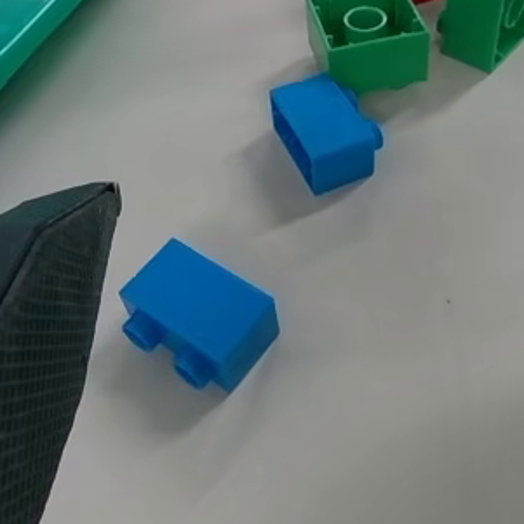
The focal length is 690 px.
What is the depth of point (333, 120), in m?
0.198
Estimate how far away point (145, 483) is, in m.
0.149
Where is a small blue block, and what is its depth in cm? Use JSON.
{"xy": [331, 143], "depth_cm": 19.2}
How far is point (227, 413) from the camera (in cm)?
15.8
